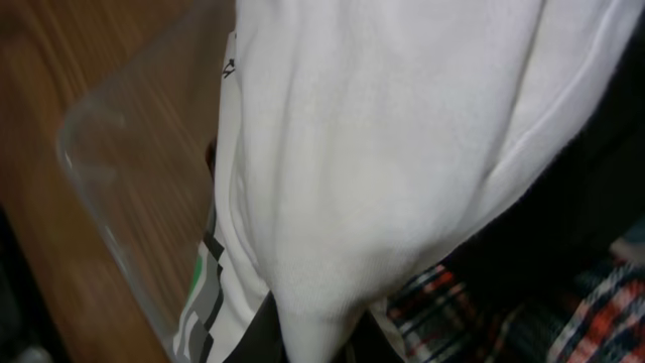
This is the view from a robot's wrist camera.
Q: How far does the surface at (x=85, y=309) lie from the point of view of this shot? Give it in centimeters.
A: 31.3 cm.
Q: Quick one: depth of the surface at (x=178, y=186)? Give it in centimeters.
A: 31.5 cm.
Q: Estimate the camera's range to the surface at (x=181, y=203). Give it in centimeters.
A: 31.1 cm.
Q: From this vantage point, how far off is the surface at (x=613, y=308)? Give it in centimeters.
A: 12.8 cm.
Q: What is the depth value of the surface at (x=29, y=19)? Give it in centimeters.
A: 39.0 cm.
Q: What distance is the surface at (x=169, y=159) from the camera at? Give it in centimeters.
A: 32.2 cm.
